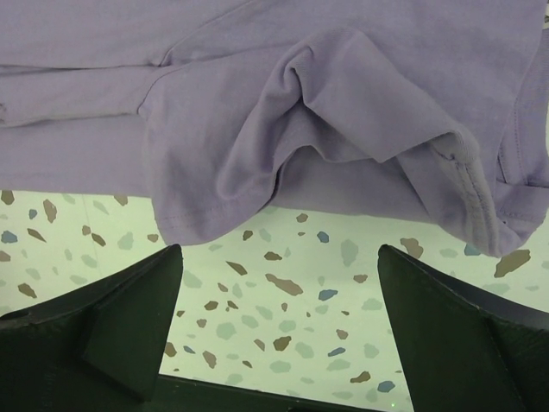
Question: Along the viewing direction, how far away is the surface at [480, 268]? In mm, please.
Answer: around 226 millimeters

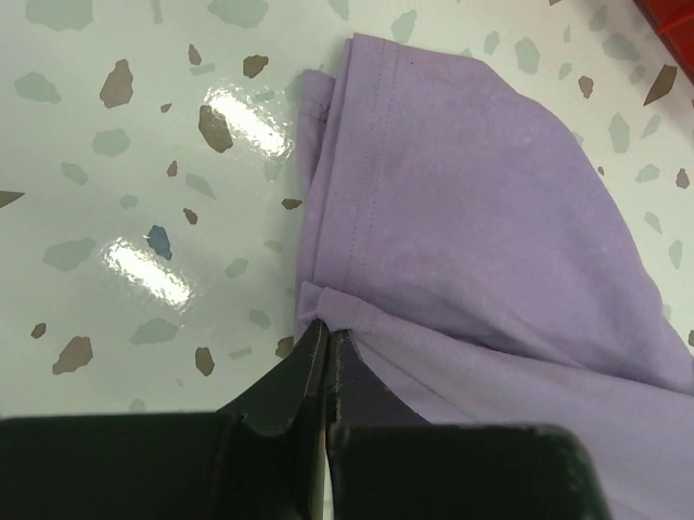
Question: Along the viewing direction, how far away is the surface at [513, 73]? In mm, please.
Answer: around 207 millimeters

